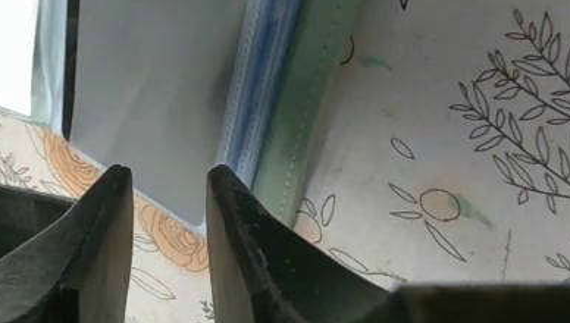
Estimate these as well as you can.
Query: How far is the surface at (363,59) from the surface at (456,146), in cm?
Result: 2.6 cm
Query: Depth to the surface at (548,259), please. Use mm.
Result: 141 mm
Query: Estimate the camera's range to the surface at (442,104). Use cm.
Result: 13.6 cm
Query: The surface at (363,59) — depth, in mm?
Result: 139 mm
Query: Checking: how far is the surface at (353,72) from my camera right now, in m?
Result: 0.142 m
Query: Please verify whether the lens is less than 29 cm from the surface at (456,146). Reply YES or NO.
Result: YES
